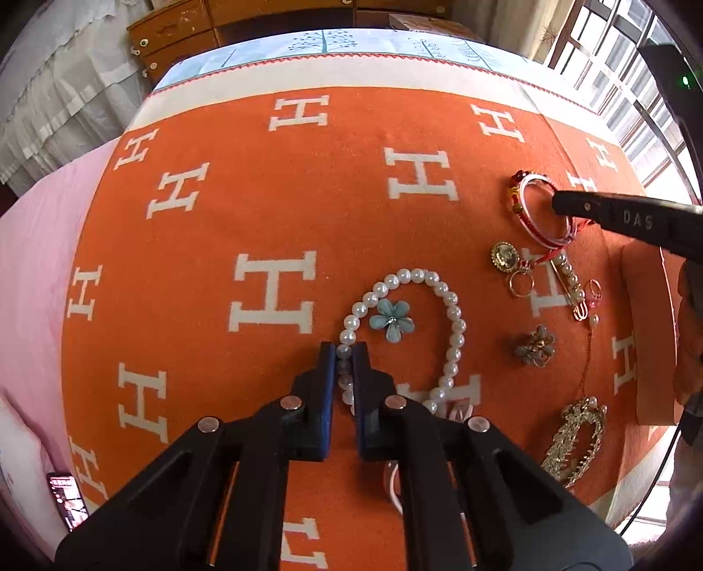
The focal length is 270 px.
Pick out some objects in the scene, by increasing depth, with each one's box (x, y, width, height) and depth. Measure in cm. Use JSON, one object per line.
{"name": "blue flower ornament", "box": [369, 298, 46, 45], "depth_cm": 12.8}
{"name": "white pearl necklace", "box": [336, 268, 131, 146], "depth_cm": 13.1}
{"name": "gold round pendant", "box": [491, 242, 29, 31], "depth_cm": 14.0}

